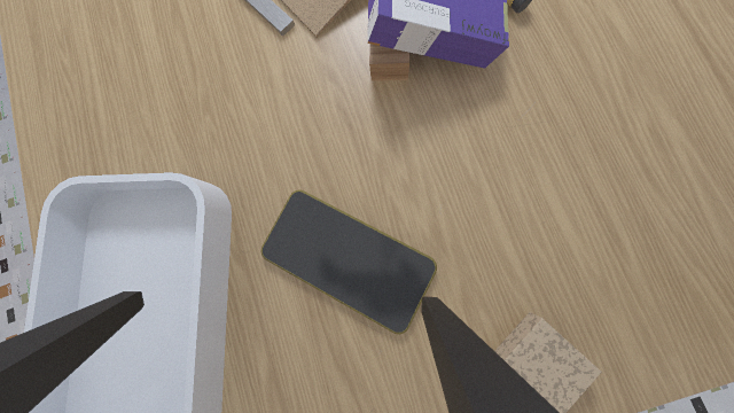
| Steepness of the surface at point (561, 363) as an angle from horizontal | 0° |
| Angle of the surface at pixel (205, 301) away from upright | 0° |
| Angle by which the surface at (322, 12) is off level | 11° |
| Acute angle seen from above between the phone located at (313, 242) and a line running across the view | 28° |
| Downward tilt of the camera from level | 81° |
